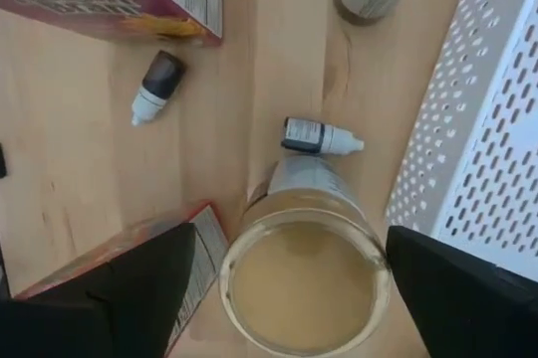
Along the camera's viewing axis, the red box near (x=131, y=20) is 14.3 centimeters out.
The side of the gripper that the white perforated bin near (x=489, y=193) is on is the right.
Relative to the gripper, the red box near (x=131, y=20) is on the left.
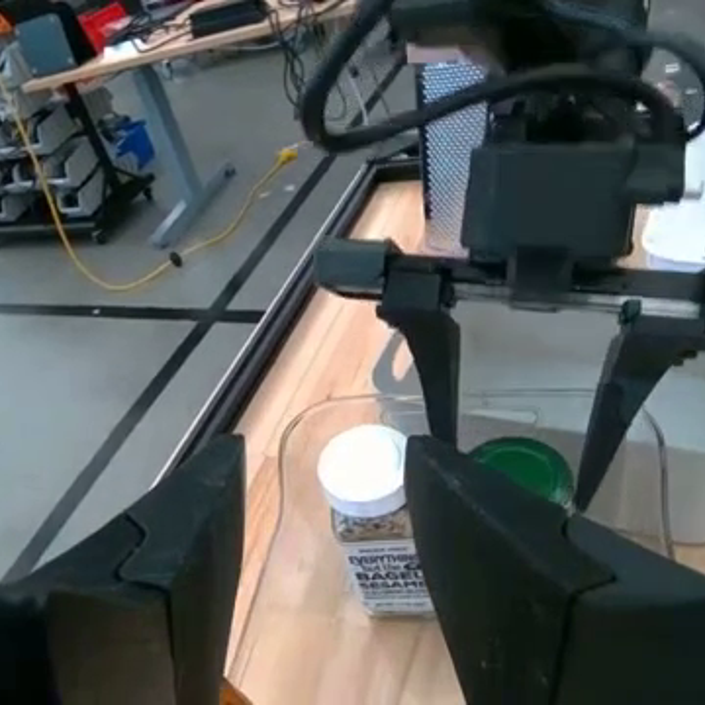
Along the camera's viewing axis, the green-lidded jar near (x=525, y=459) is 28.2 centimeters out.
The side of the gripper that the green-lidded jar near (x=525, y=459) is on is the right.
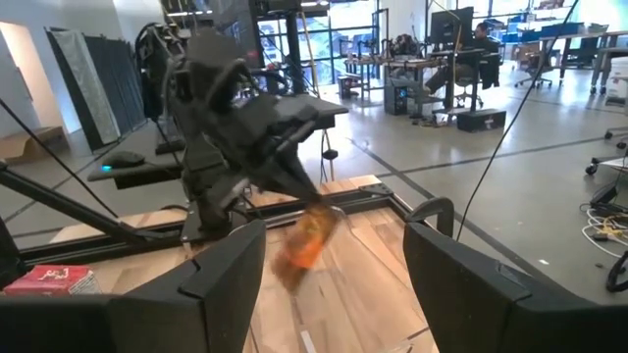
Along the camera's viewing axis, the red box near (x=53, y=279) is 35.0 centimeters out.
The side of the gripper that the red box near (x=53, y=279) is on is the left.
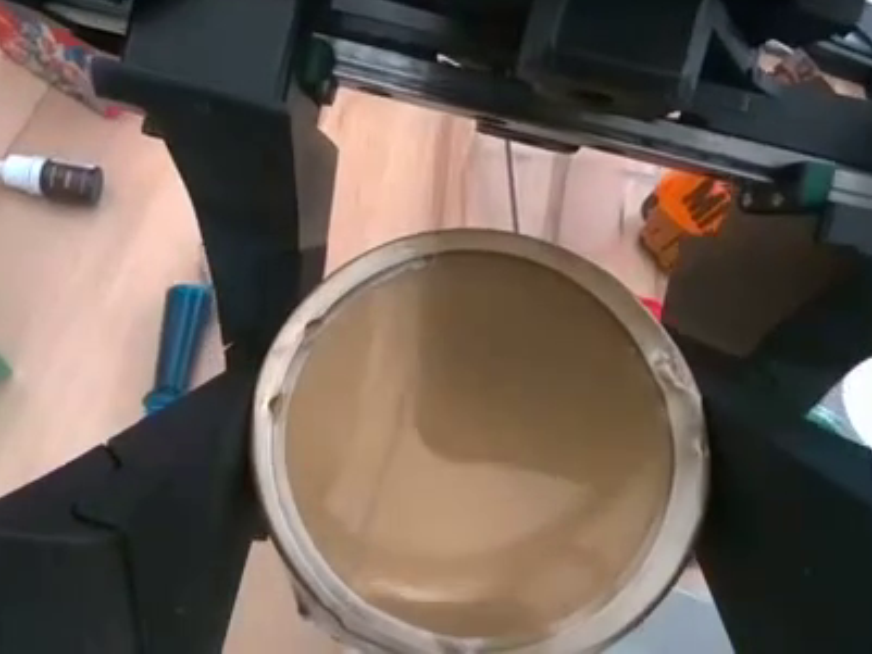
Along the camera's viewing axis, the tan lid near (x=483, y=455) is 9.6 centimeters out.
